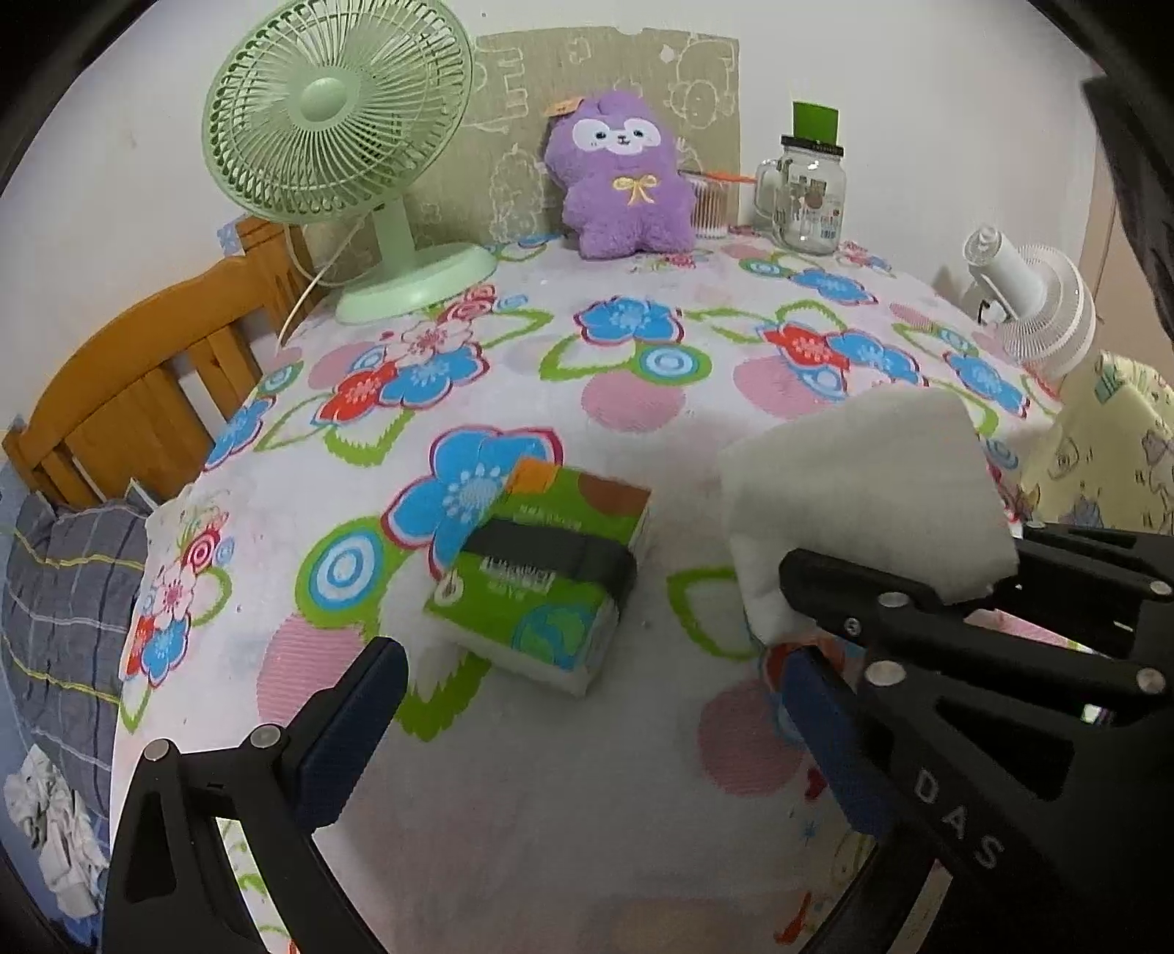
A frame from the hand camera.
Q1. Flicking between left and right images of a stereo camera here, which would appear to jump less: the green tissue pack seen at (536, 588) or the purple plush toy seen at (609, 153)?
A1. The purple plush toy.

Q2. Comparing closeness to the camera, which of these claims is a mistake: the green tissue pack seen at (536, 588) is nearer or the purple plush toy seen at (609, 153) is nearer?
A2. The purple plush toy is nearer.

